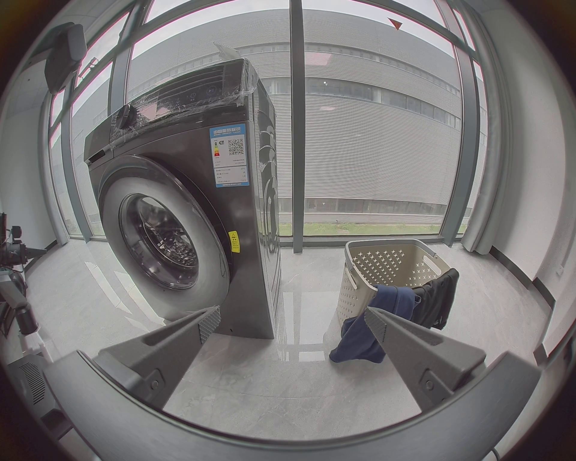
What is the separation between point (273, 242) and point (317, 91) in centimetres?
95.1

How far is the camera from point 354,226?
3.833 ft

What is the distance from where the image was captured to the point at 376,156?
0.92 metres

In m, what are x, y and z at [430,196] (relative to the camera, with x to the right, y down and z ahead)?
(1.207, -0.287, 1.027)

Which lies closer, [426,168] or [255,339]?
[255,339]

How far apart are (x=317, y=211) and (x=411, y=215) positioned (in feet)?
2.70

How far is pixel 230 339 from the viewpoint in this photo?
53.4 cm

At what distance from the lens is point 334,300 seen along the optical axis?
2.353 feet

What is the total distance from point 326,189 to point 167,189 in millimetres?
965

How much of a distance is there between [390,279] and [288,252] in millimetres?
668

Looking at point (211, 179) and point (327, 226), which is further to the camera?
point (327, 226)

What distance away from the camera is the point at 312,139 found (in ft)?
2.94

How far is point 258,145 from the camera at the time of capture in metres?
0.28

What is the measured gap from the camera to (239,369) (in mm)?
429

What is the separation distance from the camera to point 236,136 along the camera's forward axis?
0.23 m

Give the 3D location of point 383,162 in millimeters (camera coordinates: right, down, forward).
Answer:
(668, -472, 941)

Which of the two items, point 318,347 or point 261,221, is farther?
point 318,347

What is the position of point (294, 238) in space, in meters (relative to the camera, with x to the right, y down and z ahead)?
(0.042, 0.055, 1.033)

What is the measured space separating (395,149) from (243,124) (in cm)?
113.5

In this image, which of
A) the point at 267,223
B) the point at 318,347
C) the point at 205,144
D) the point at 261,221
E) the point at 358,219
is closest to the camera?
the point at 205,144

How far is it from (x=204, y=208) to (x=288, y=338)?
57.6cm

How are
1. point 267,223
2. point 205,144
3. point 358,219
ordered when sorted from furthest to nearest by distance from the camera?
1. point 358,219
2. point 267,223
3. point 205,144

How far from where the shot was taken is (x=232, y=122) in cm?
21.8
